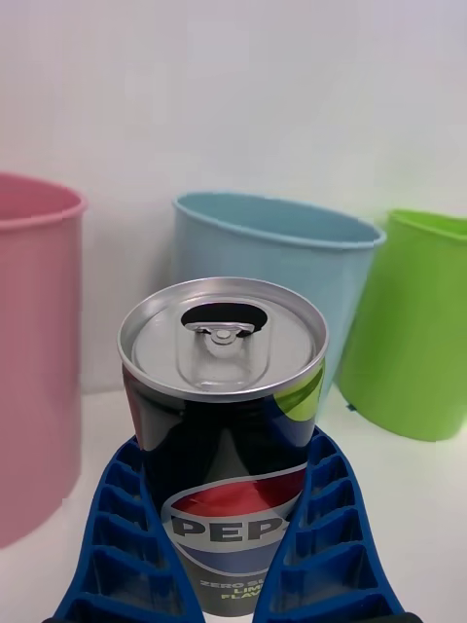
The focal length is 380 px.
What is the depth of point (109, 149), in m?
0.317
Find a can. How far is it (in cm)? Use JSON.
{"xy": [223, 401], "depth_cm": 8.8}
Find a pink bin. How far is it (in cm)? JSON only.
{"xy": [39, 235], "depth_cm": 18.9}
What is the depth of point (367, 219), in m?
0.446
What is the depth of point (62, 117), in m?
0.295
